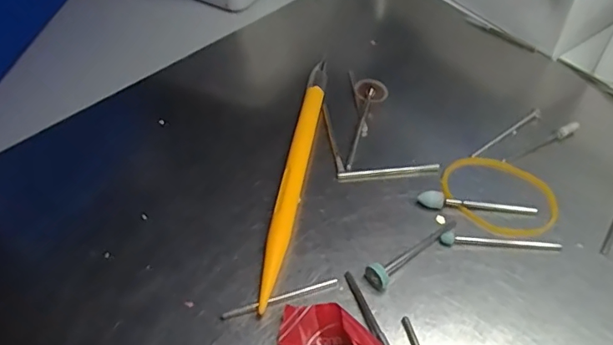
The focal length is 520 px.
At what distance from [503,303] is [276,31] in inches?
8.53

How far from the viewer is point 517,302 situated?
313mm

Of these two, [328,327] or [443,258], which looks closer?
[328,327]

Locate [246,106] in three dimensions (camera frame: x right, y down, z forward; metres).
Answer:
(-0.039, -0.043, 0.341)

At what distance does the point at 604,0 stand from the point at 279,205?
202mm

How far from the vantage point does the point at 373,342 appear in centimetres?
16.9

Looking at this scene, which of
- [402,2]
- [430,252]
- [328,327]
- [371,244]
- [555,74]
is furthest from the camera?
[402,2]

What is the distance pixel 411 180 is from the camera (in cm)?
22.4

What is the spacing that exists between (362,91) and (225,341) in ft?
0.43

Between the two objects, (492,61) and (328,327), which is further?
(492,61)

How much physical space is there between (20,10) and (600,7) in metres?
0.31

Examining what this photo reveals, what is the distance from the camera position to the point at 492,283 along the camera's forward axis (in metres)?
0.31

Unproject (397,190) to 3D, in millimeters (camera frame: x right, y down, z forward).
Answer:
(38, 7, 222)

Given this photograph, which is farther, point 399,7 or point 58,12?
point 399,7

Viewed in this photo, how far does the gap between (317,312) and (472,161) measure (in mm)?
98

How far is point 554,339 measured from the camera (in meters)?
0.31

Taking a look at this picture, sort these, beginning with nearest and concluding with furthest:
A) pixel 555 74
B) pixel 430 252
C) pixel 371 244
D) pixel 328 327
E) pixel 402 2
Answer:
pixel 328 327, pixel 371 244, pixel 555 74, pixel 430 252, pixel 402 2

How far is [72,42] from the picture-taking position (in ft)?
1.15

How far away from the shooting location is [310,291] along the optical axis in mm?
191

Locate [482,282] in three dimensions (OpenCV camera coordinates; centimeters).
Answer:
(10.5, 6.6, 31.4)

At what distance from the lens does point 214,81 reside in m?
0.31

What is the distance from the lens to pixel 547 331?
1.014ft

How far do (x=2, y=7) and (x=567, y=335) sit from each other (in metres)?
0.37
